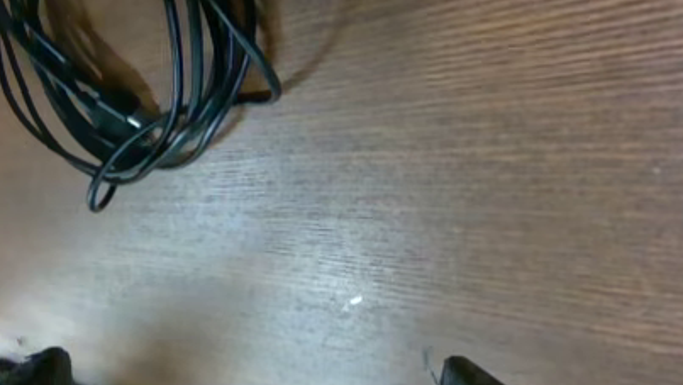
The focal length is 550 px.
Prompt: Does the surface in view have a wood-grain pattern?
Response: Yes, it does.

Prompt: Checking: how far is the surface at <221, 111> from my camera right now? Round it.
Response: The range from the camera to the surface at <221, 111> is 0.19 meters.

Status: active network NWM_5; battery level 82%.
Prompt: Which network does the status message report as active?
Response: The active network is NWM_5.

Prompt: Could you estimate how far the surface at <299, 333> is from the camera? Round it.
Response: The distance between the lens and the surface at <299, 333> is 0.25 meters.

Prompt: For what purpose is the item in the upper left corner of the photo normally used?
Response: Carrying power or data

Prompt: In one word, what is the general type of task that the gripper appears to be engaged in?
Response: Manipulation

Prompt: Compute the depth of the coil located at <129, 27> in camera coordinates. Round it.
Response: From the viewpoint of this photo, the coil located at <129, 27> is 0.21 meters away.

